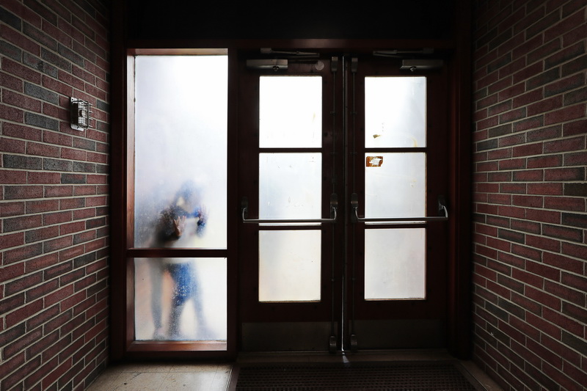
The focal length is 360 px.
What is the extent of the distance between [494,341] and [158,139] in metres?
2.55

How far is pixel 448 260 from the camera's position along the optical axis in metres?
2.56

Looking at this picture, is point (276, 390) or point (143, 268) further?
point (143, 268)

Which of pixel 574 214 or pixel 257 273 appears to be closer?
pixel 574 214

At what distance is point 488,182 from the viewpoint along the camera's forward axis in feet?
7.40

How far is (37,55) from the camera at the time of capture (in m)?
1.70

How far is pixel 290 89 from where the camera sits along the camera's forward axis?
254 centimetres

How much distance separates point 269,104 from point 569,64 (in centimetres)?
169

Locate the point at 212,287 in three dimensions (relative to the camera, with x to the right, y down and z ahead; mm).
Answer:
(-578, 654, 2551)

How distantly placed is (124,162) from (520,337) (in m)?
2.62

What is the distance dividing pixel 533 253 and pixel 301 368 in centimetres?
155

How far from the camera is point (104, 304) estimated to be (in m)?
2.34

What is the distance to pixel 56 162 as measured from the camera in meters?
1.84

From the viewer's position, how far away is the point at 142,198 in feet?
8.25

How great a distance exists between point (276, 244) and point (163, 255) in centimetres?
78

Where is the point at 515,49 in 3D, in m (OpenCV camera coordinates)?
(1.24, -0.82, 2.00)

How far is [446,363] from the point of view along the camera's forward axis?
241 centimetres

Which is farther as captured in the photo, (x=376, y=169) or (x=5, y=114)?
(x=376, y=169)

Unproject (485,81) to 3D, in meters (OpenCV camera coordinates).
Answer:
(1.22, -0.73, 2.29)

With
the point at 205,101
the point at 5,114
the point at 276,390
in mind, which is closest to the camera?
the point at 5,114

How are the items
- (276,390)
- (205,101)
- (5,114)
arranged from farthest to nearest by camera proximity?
(205,101), (276,390), (5,114)

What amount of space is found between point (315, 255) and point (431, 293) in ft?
2.90

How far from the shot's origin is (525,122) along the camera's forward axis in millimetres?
1925
